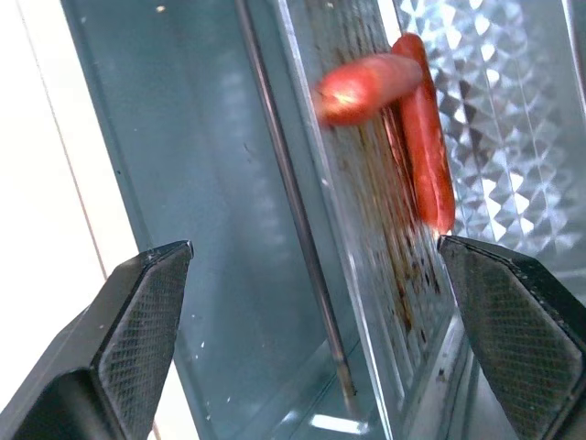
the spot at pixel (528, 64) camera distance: 187 millimetres
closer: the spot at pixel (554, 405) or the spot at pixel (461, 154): the spot at pixel (554, 405)
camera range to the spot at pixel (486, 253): 81 millimetres
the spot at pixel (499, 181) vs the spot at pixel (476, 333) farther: the spot at pixel (499, 181)
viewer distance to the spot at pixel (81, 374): 55 millimetres
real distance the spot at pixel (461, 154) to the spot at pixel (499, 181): 26 millimetres
